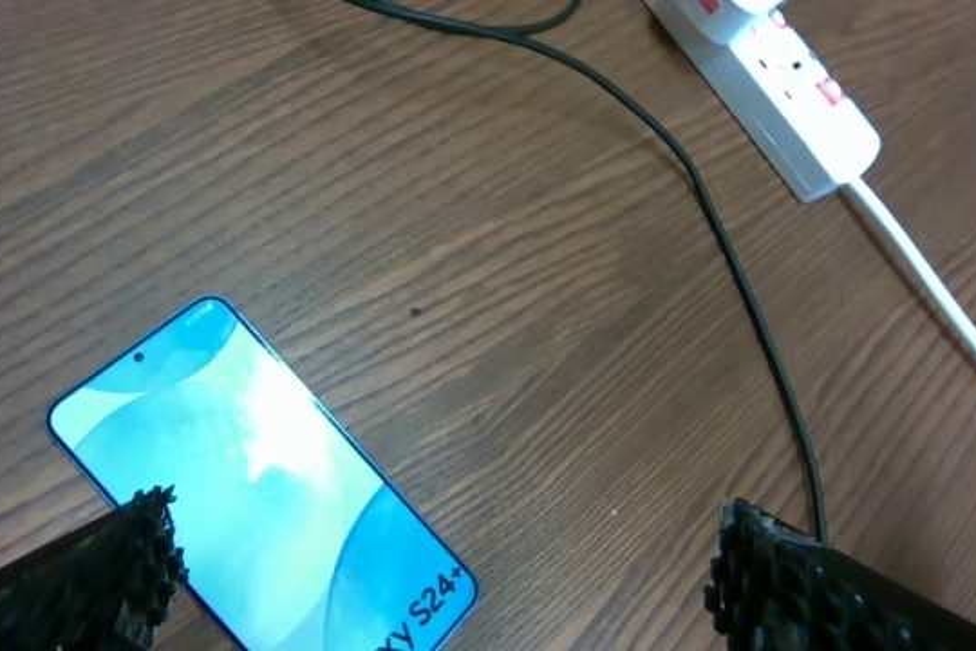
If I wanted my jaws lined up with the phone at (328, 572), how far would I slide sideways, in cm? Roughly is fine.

left by 4

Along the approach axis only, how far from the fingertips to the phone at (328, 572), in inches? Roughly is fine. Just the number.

3

